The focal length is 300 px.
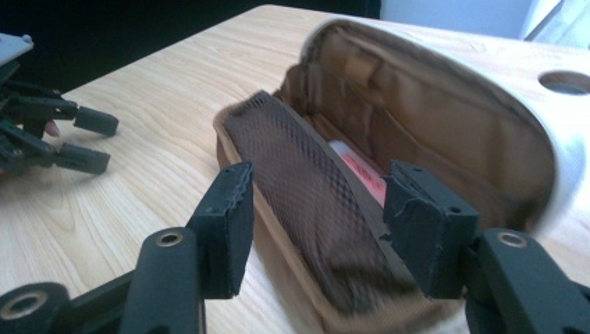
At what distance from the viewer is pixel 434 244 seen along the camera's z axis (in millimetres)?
72

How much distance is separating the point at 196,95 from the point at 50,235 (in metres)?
0.222

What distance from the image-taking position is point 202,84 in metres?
0.414

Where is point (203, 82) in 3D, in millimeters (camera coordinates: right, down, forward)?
(-125, -116, 418)

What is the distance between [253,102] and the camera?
0.253m

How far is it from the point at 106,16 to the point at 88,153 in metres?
0.398

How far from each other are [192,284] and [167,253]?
11 mm

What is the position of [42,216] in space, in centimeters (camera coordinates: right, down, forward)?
(-22.7, 4.5, 27.0)

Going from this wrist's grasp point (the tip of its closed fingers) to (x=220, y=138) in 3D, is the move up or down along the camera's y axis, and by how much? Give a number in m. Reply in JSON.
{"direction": "up", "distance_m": 0.029}

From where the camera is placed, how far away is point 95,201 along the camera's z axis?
27.6 centimetres

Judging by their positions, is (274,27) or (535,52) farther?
(274,27)

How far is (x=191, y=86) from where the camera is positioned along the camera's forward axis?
415 millimetres

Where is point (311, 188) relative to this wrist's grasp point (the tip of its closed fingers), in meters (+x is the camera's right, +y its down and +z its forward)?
(0.001, 0.006, 0.061)

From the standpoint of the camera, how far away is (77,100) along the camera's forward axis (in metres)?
0.436

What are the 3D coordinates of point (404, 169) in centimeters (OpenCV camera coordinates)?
(3.3, 0.1, 9.2)

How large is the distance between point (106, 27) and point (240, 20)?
0.245 meters

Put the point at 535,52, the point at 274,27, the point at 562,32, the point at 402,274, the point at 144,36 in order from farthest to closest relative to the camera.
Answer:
the point at 562,32 → the point at 144,36 → the point at 274,27 → the point at 535,52 → the point at 402,274

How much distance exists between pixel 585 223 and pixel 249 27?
0.545 m

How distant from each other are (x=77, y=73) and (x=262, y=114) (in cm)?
48.8

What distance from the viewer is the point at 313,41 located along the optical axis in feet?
0.817

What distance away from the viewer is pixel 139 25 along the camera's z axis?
583 mm

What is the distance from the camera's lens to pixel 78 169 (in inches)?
11.21

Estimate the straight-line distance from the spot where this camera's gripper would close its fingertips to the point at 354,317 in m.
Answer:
0.064

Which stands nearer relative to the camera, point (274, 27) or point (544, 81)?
point (544, 81)

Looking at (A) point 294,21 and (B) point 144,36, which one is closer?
(A) point 294,21

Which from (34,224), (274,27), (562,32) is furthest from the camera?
(562,32)

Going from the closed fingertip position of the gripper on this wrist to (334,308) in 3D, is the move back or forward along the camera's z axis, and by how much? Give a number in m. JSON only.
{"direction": "forward", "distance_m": 0.022}
